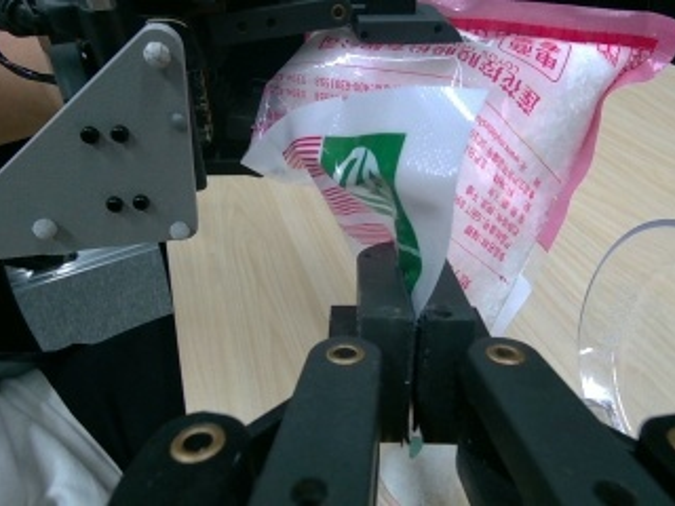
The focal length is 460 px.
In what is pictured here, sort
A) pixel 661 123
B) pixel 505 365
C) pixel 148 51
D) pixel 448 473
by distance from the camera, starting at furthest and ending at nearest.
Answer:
pixel 661 123, pixel 448 473, pixel 148 51, pixel 505 365

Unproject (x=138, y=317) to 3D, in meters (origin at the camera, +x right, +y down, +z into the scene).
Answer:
(-0.512, 0.166, 1.202)

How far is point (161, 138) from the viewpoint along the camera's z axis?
5.39 inches

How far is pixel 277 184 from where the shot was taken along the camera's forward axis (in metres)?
0.462

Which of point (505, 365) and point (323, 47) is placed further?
point (323, 47)

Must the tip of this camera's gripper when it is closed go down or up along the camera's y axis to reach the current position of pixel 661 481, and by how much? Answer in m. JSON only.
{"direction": "down", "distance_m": 0.021}

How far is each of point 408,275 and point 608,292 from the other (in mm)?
100

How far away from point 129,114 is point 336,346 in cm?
9.8

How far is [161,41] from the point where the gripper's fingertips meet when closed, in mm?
89

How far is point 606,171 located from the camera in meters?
0.399

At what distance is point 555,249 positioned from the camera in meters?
0.344

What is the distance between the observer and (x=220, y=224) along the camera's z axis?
1.408ft

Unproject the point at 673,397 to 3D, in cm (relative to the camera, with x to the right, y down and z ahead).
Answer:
(19.3, 8.3, 25.3)

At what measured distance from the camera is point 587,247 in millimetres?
340

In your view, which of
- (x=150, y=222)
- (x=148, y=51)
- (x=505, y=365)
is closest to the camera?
(x=505, y=365)

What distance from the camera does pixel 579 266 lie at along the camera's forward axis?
330mm

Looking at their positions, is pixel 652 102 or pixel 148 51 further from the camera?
pixel 652 102

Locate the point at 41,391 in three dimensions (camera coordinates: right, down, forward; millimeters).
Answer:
(-247, 115, 392)

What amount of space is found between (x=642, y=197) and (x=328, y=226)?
266 millimetres

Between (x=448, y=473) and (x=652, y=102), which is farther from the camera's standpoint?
(x=652, y=102)

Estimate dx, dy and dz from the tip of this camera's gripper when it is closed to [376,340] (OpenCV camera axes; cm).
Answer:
(-0.7, 0.9, -3.1)

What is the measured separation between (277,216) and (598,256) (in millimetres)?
269

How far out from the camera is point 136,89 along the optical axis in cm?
12.9

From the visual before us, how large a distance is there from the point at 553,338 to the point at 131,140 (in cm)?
26.9

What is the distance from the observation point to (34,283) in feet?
4.396

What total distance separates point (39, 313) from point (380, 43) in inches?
54.82

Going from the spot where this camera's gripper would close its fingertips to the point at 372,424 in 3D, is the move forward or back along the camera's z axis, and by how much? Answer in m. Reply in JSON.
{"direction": "back", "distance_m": 0.053}
